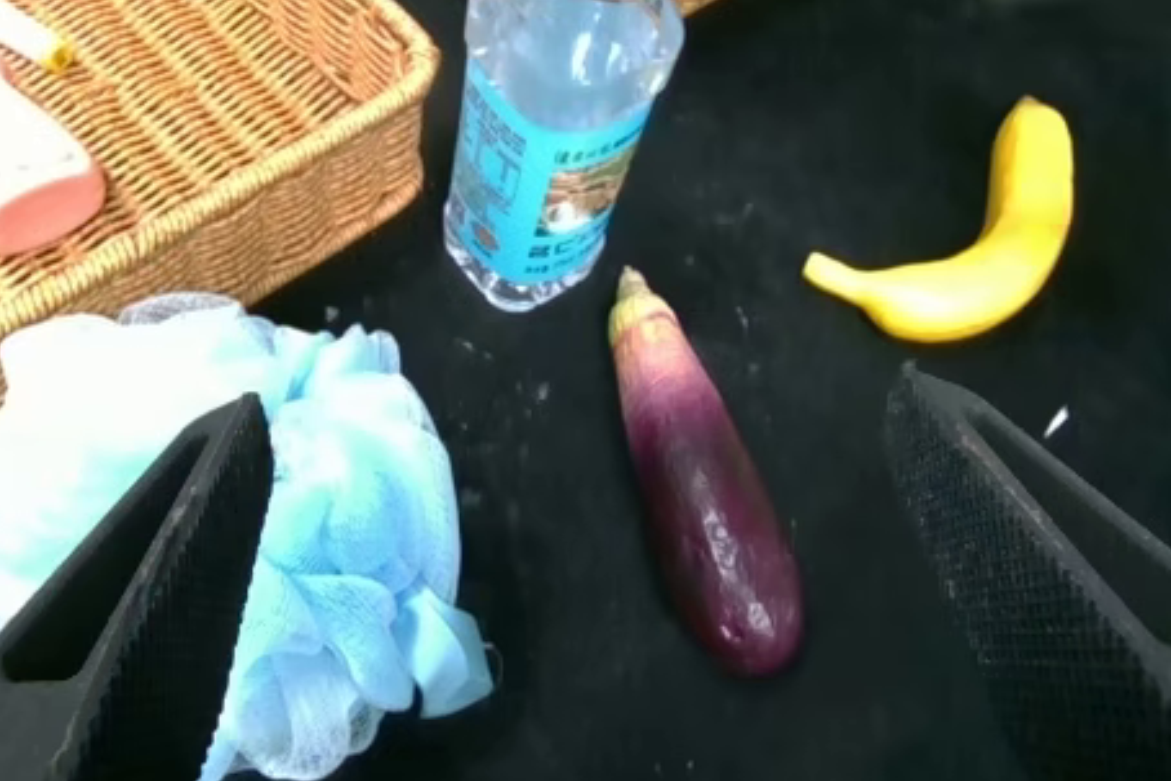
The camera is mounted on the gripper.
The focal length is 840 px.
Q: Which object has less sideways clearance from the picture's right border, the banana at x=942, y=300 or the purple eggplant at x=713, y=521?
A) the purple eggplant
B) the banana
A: B
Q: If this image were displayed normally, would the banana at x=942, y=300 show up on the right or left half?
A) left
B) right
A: B
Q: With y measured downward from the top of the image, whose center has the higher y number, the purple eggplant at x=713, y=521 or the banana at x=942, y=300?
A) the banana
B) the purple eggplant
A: B
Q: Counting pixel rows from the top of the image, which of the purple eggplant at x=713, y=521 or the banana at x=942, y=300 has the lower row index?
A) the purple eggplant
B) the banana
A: B
